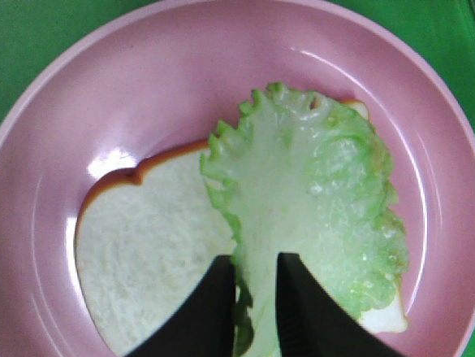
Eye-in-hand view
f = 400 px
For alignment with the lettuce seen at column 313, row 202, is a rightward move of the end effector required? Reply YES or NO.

YES.

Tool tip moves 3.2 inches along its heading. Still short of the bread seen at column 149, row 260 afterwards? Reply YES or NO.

NO.

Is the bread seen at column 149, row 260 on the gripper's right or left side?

left

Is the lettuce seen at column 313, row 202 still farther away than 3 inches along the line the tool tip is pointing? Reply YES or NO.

NO.

